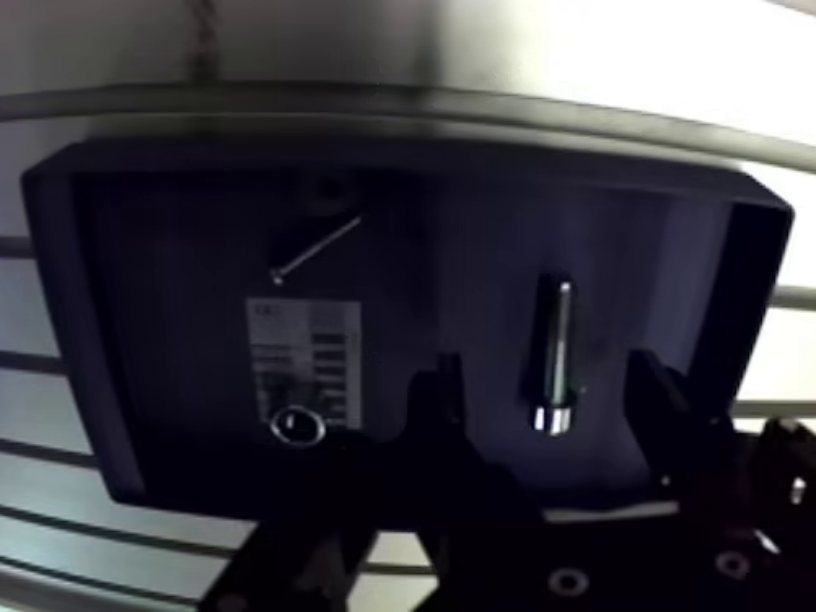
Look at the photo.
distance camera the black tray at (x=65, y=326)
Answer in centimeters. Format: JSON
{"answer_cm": 16.2}

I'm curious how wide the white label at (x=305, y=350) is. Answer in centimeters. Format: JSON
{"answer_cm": 3.6}

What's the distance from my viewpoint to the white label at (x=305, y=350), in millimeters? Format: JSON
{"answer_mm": 196}

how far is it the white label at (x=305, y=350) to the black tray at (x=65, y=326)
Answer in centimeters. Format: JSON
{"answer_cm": 7.6}

